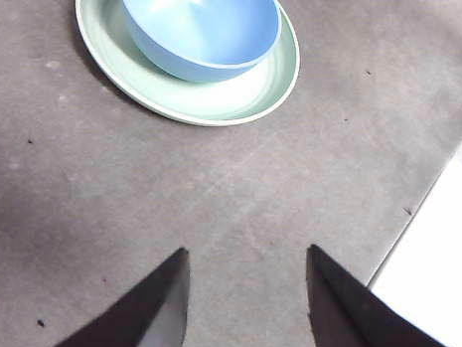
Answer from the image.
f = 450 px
**Which ways, and how much each, should the gripper shift so its fingertips land on the blue bowl @ column 204, row 12?**
It needs 44 mm to the left, 45 mm up and 344 mm forward.

**How far does the hand have to reach forward to get level with the plate @ column 243, row 98?**
Roughly 296 mm ahead of the tips.

**gripper axis vs the plate @ column 243, row 98: inside 18 mm?**
No

